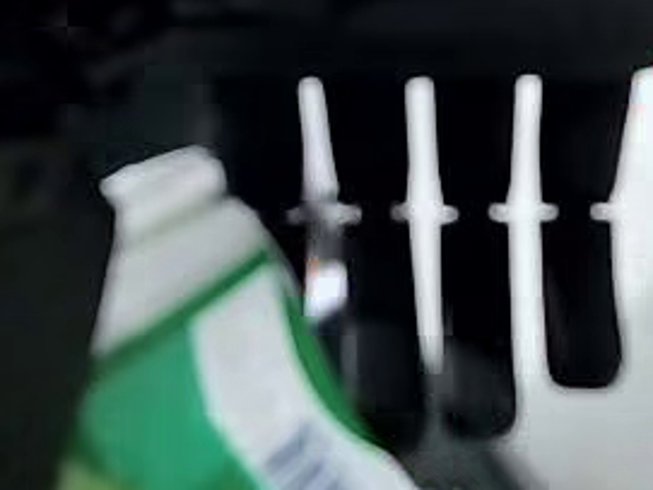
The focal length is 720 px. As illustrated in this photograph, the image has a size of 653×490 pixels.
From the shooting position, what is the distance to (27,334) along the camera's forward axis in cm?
7.0

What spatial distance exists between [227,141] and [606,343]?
0.237ft

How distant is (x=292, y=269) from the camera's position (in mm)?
128

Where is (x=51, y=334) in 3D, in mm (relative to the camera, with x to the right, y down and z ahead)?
(-24, 8, 72)

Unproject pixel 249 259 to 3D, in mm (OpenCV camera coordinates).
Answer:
(-9, 2, 95)

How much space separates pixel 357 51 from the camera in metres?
0.08

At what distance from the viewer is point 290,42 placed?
2.95 inches

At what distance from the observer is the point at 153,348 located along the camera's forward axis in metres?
0.09

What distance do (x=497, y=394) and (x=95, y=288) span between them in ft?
0.26

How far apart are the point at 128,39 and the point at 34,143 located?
15 mm

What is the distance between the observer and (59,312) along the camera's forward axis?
0.235ft

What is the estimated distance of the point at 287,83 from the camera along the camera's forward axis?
11.2 cm

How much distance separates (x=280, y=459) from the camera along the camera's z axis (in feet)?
0.32

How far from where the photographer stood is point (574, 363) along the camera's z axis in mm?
120

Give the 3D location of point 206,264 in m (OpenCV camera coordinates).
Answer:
(-0.014, 0.002, 0.092)
